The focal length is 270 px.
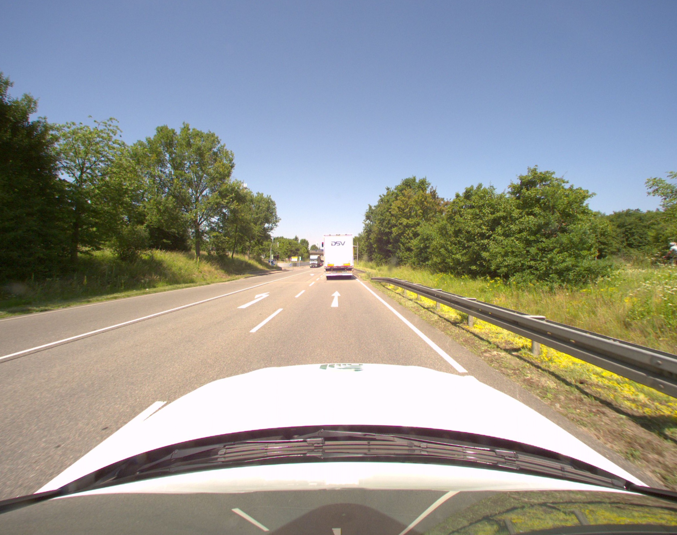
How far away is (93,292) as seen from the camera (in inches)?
529

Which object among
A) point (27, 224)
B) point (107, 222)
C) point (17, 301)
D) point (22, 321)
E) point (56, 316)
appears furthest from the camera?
point (107, 222)

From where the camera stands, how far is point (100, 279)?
1502 centimetres

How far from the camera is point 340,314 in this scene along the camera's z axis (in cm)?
786

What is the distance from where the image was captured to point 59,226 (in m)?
13.3

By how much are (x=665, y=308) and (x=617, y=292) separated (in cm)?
210

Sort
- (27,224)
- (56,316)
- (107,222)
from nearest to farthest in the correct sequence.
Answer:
(56,316) → (27,224) → (107,222)

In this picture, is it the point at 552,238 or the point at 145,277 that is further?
the point at 145,277

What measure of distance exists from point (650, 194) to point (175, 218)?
35.7m

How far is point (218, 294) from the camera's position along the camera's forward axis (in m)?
13.3

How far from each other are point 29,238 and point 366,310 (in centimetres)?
1515

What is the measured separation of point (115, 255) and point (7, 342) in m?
17.6

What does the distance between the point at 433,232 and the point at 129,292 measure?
20.3m

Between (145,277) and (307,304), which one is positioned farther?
(145,277)

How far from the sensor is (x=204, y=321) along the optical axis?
704cm

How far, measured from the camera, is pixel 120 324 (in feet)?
22.0

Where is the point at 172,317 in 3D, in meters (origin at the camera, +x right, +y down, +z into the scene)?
(-4.79, 1.41, 7.74)

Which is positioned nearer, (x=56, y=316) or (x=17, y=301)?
(x=56, y=316)

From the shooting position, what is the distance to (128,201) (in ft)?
56.8

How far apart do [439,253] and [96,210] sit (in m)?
20.3

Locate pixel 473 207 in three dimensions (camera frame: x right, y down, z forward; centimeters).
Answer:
(788, -349, 1551)

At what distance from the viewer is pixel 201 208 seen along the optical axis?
2777 cm

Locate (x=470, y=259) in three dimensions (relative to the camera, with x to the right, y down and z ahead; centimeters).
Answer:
(675, -42, 1365)
